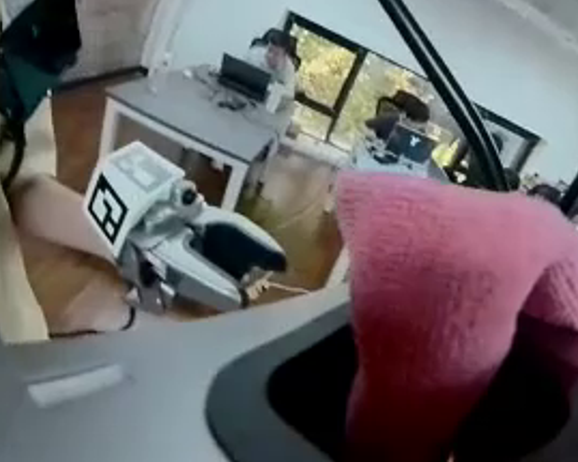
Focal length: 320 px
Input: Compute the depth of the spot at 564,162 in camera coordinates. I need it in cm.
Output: 306.7 cm or so.
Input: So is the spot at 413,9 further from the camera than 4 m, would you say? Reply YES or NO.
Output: NO
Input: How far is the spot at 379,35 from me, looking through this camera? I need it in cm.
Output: Depth: 287.5 cm.
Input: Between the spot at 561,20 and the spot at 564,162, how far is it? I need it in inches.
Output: roughly 80.2 in
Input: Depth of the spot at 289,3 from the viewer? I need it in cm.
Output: The camera is 292.7 cm from the spot at 289,3.
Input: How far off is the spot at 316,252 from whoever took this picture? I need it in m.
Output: 2.516 m, roughly.
